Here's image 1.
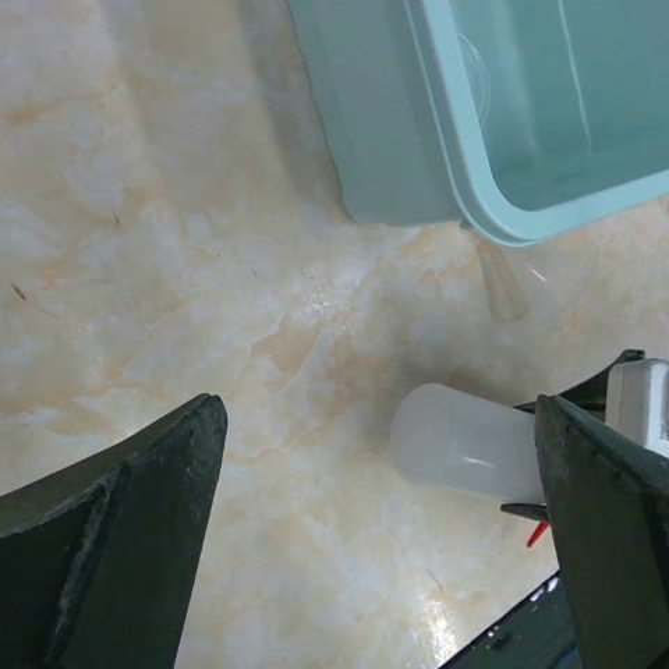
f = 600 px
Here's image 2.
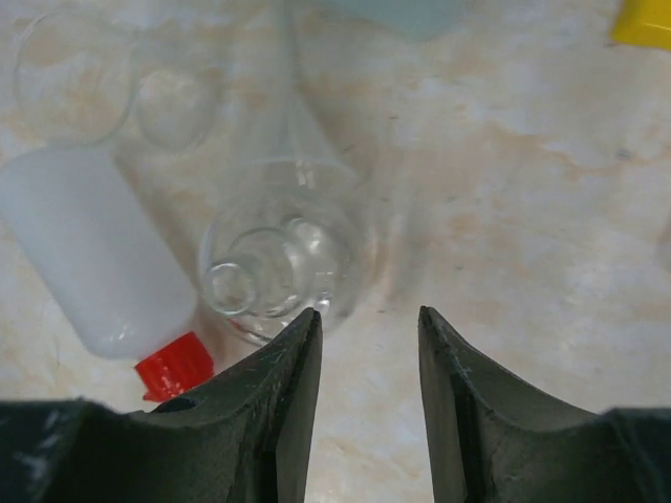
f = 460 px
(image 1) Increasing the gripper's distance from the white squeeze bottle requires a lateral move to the left.
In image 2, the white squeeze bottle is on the left.
